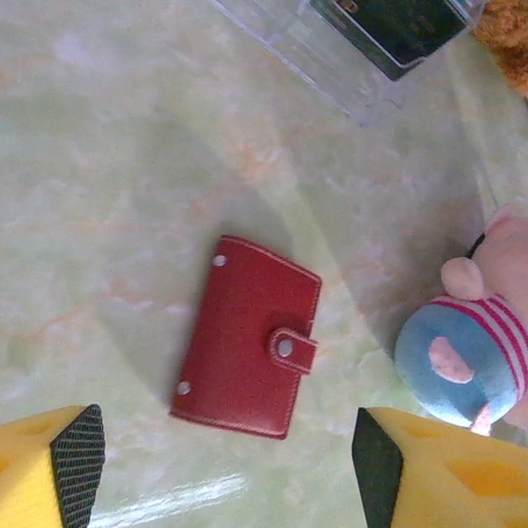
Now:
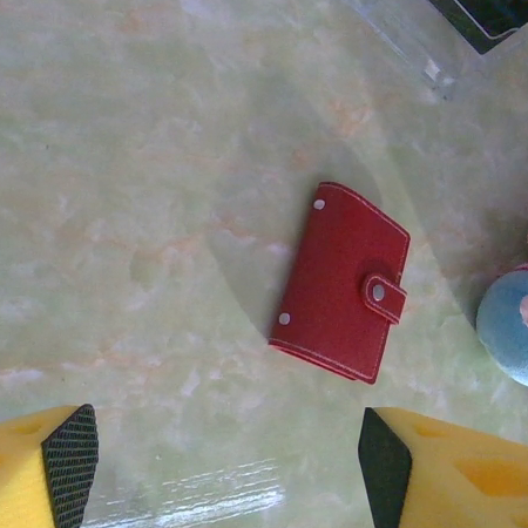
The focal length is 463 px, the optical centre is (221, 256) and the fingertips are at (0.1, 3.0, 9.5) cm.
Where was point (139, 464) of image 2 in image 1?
out of view
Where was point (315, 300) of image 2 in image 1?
[218, 363]
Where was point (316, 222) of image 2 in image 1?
[217, 280]
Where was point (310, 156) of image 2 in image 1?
[211, 205]
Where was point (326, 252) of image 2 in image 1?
[228, 313]
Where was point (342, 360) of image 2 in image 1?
[249, 421]
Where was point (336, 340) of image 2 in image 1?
[242, 401]
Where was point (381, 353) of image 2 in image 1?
[293, 406]
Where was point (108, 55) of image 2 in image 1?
out of view
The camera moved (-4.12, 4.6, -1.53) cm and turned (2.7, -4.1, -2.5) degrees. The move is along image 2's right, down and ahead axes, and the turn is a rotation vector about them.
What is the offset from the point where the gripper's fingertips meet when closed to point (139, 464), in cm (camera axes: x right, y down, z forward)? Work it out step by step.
Same point in image 1: out of view, so can't triangulate
Estimated depth ≈ 22.9 cm
Right of the camera = (x - centre x) · depth / focal length = (139 - 221) · 22.9 / 463 = -4.1 cm
Down from the camera = (y - centre y) · depth / focal length = (464 - 256) · 22.9 / 463 = 10.3 cm
From the fingertips = (right, down, depth) - fingertips = (-4.1, 10.3, 22.9) - (0.1, 3.0, 9.5) = (-4.2, 7.3, 13.4) cm
Between the fingers? no
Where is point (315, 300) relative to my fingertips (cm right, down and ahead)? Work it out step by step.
Same point in image 1: (218, 363)
Lens distortion: small
With the camera's turn undone = (218, 363) rotated by (-2.7, 4.1, 2.5) degrees = (246, 387)
Shift in y = 387 - 300 = 87 px
Pixels from centre = 387 - 256 = 131 px
Depth = (focal length · move down - pixels from centre · move ahead) / shift = (463 · 4.6 - 131 · (-1.53)) / 87 = (2129.8 - (-200.43)) / 87 = 2330.23 / 87 = 26.8 cm
Right of the camera = (x - centre x) · depth / focal length = (315 - 221) · 26.8 / 463 = 5.4 cm
Down from the camera = (y - centre y) · depth / focal length = (300 - 256) · 26.8 / 463 = 2.5 cm
From the fingertips = (right, down, depth) - fingertips = (5.4, 2.5, 26.8) - (0.1, 3.0, 9.5) = (5.3, -0.5, 17.3) cm
Between the fingers? no
